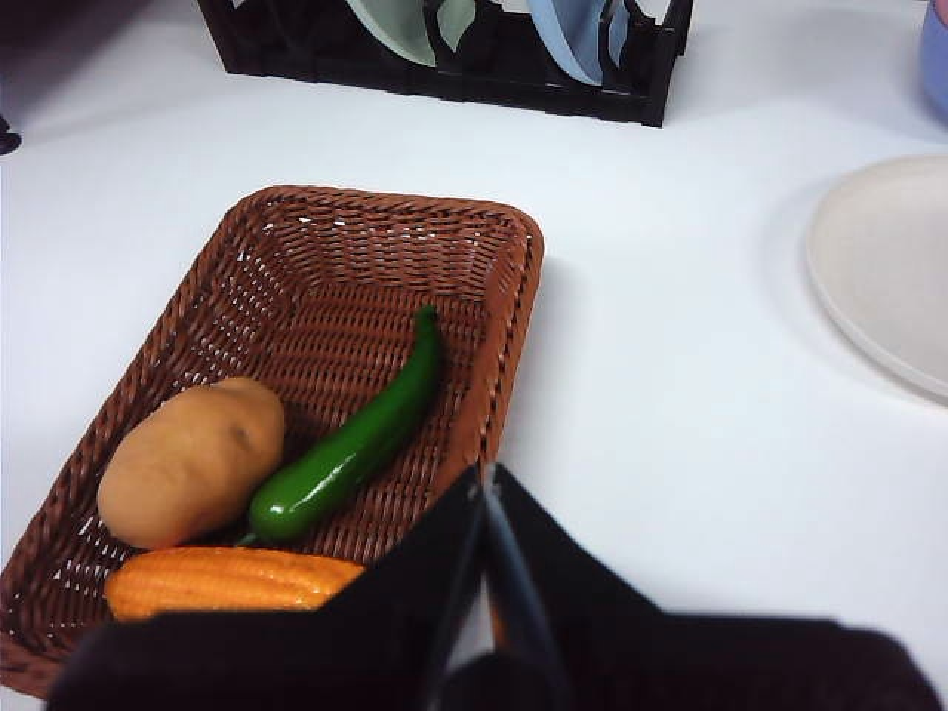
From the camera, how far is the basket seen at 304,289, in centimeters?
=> It's about 43.9 cm away.
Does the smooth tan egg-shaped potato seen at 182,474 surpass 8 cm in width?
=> no
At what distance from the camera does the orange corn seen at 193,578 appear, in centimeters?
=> That's 28.4 cm.
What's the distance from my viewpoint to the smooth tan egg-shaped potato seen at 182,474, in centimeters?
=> 29.1 cm, roughly.
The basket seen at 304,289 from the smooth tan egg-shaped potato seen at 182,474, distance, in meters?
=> approx 0.176 m
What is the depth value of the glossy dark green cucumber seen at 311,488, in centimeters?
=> It's roughly 31.7 cm from the lens.
